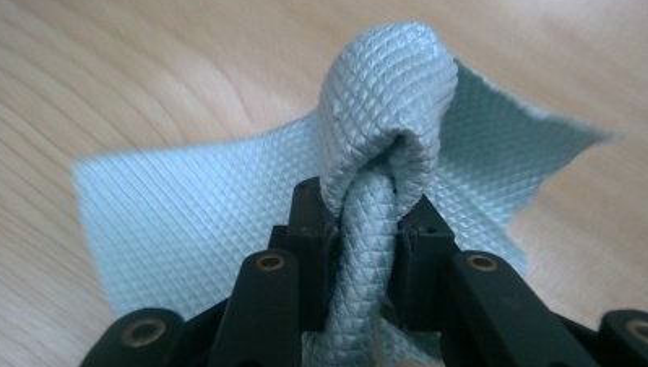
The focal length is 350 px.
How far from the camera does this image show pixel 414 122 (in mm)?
71

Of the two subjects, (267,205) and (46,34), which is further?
(46,34)

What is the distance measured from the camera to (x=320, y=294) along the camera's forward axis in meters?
0.075

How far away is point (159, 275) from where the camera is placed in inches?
3.78

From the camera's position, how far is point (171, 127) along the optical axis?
0.131 metres

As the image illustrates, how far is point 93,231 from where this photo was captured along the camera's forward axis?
0.394 feet

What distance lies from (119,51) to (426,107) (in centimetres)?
12.7

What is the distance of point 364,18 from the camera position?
147mm

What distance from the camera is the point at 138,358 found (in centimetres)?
5.0

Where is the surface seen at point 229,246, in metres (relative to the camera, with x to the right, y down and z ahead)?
(-0.027, 0.018, 0.101)

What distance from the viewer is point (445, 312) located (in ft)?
0.232

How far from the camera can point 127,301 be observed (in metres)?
0.104

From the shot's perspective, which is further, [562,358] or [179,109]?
[179,109]

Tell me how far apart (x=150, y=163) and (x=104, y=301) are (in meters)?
0.048

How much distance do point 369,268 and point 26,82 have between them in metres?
0.147

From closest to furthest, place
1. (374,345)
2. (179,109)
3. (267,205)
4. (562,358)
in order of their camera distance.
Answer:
(562,358)
(374,345)
(267,205)
(179,109)

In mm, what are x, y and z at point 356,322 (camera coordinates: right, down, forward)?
(7, 31, 80)

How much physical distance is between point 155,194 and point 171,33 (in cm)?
6.7

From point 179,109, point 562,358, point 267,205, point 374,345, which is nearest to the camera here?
point 562,358

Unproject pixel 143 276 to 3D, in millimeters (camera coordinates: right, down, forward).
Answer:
(-49, 25, 95)

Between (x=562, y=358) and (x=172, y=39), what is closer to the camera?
(x=562, y=358)

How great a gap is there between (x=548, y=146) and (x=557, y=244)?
4.5 cm

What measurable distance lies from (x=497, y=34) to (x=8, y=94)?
194 millimetres
